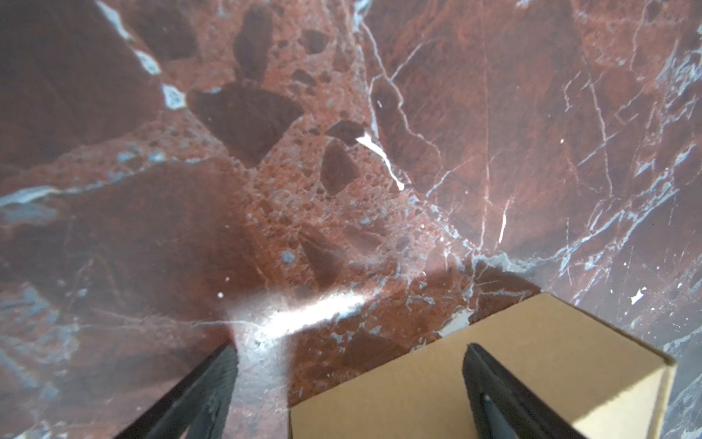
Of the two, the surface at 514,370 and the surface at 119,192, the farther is the surface at 514,370.
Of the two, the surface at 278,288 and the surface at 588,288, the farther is the surface at 588,288.
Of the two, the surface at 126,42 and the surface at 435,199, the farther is the surface at 435,199.
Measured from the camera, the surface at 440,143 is 10 cm away.
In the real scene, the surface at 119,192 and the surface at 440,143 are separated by 11 cm, point to point.
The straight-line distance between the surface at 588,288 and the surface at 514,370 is 10 cm.
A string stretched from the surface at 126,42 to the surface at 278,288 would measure 8 cm.
